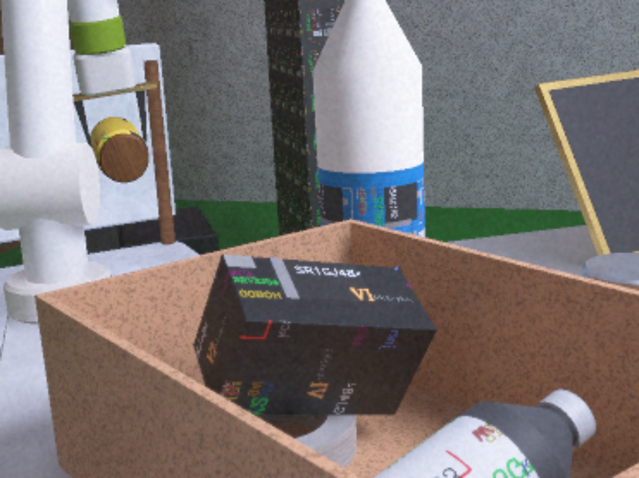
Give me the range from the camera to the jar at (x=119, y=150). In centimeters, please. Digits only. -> 119.4
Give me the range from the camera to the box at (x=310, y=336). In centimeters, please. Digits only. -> 54.8
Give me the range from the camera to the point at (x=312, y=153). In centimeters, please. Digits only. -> 259.7
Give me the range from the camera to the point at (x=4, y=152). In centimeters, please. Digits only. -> 87.9
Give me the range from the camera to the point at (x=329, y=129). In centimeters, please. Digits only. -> 73.6
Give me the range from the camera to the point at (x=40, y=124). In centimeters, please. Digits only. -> 87.0
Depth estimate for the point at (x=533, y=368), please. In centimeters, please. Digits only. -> 60.1
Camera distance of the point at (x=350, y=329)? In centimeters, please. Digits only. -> 55.5
